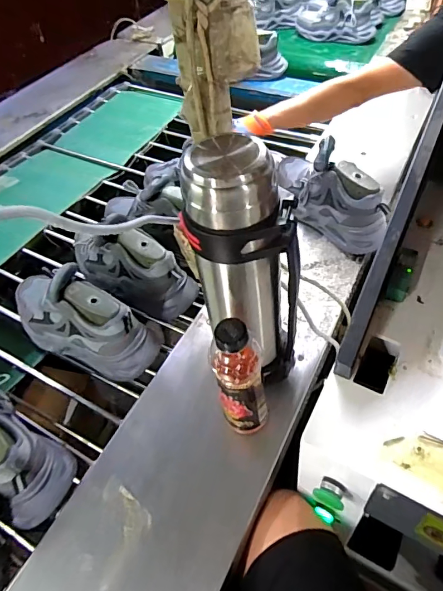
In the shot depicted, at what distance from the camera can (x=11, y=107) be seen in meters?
1.36

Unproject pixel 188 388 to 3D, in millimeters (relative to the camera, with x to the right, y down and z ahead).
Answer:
(-53, 147, 709)

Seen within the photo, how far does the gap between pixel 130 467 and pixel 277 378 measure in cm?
25.2

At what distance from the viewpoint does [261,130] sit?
0.92 meters

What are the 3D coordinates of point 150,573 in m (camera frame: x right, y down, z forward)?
(-0.086, 0.339, 0.566)

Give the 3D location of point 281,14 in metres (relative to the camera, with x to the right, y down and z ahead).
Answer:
(0.236, -1.119, 1.578)

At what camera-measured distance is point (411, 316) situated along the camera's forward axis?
578mm

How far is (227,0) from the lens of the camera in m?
0.42

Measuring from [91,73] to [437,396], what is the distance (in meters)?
1.53

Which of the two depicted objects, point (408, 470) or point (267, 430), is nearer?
point (408, 470)

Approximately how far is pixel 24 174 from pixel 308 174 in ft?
2.56

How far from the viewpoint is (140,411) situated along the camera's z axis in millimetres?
699

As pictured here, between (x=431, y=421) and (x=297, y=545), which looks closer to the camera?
(x=431, y=421)

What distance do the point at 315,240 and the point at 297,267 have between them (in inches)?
14.90

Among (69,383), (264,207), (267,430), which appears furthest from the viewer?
(69,383)

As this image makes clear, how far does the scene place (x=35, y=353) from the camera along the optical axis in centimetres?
118.2

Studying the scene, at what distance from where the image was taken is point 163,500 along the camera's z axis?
635 millimetres

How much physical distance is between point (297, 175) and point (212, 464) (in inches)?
23.39

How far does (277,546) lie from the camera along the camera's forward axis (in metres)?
0.57

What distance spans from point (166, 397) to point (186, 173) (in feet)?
1.31

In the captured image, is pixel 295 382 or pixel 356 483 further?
pixel 295 382

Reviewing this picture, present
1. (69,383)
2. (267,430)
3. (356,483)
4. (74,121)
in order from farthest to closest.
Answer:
(74,121)
(69,383)
(267,430)
(356,483)

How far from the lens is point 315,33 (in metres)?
1.48
